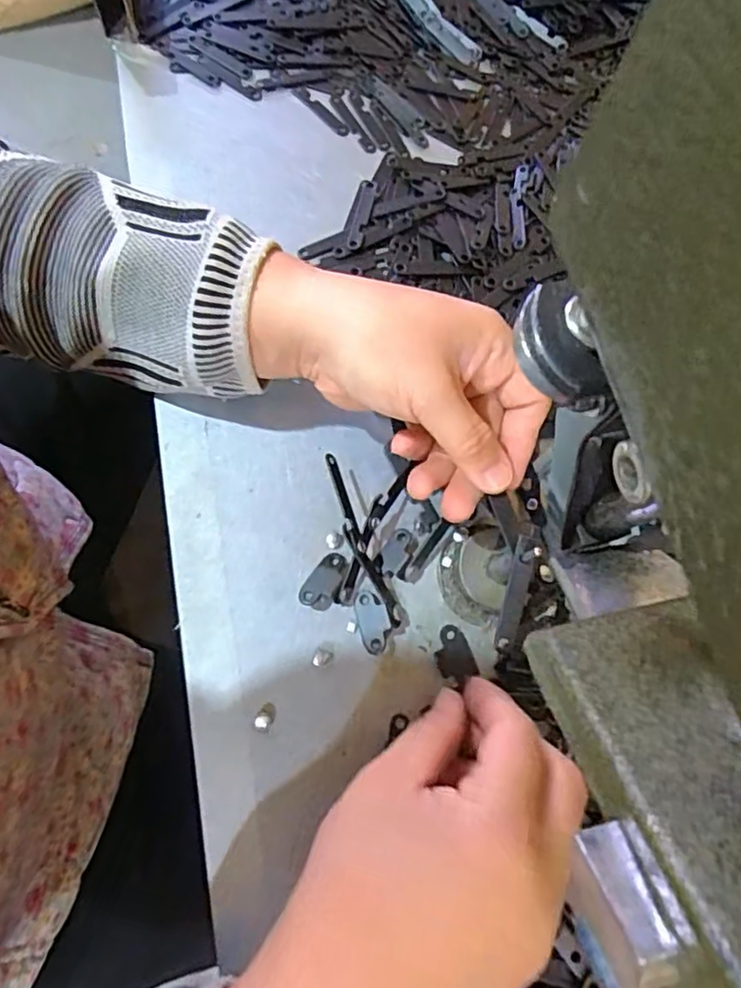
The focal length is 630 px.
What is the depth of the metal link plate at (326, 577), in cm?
30.5
